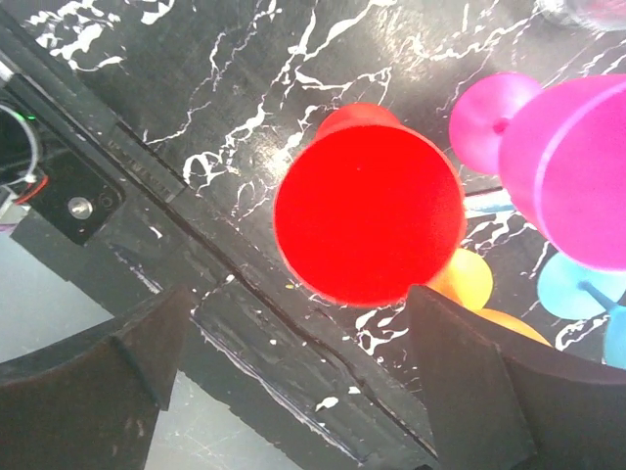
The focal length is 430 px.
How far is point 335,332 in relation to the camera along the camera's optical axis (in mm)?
402

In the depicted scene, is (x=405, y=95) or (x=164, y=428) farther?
(x=164, y=428)

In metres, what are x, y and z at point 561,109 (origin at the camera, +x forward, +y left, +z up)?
(0.175, -0.102, 0.051)

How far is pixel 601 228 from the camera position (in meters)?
0.208

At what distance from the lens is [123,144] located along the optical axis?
1.146 ft

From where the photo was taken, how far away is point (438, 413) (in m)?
0.116

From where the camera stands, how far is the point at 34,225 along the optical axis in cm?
37.6

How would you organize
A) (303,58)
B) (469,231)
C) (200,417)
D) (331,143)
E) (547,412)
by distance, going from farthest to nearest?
(200,417), (469,231), (303,58), (331,143), (547,412)

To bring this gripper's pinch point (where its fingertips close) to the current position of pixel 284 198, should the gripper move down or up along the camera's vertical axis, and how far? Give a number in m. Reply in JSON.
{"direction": "up", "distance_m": 0.036}

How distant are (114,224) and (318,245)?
24.9cm

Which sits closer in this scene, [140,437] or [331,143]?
[140,437]

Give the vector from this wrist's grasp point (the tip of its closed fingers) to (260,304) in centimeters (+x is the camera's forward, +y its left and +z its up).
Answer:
(24.9, 4.4, -4.4)

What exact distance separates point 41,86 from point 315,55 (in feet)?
0.732

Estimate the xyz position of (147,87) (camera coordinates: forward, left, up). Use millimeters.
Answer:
(328, 130, 115)

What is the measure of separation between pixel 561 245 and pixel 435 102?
169 millimetres

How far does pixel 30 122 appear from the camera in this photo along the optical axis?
33.2 centimetres

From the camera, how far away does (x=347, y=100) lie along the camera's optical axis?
32.5cm

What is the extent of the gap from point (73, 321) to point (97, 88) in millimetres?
227

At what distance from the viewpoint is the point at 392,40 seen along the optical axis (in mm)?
308

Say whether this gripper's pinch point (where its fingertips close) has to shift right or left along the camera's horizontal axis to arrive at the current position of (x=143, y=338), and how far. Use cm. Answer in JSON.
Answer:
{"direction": "left", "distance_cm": 3.7}

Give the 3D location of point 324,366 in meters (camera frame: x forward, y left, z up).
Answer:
(0.418, -0.011, -0.130)

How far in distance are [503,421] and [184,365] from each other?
39.2 centimetres

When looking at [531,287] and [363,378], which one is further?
[363,378]

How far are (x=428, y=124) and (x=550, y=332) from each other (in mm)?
224

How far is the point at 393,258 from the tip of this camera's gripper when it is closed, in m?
0.067

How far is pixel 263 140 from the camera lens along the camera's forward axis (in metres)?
0.339

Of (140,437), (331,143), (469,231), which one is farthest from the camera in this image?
(469,231)
